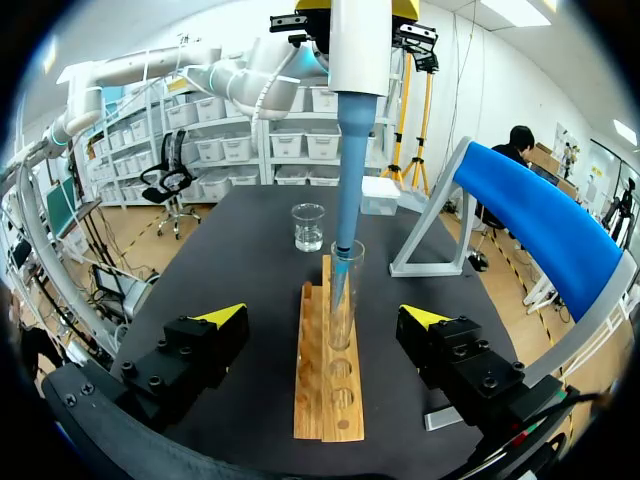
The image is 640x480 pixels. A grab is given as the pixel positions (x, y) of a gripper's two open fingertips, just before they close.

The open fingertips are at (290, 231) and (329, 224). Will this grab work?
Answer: Yes

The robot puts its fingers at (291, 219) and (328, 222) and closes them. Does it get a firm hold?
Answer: Yes

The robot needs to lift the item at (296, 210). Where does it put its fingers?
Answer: [[287, 224], [329, 224]]

